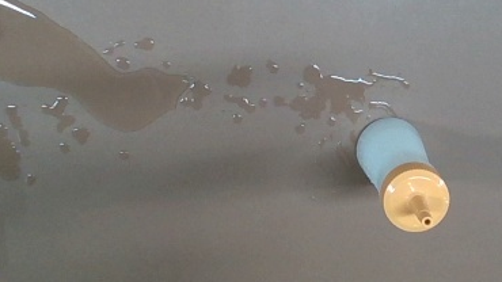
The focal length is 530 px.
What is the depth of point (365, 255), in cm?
59.5
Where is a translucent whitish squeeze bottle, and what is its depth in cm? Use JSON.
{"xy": [391, 149], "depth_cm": 48.1}
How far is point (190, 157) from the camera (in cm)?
56.8
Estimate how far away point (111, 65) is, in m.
0.55
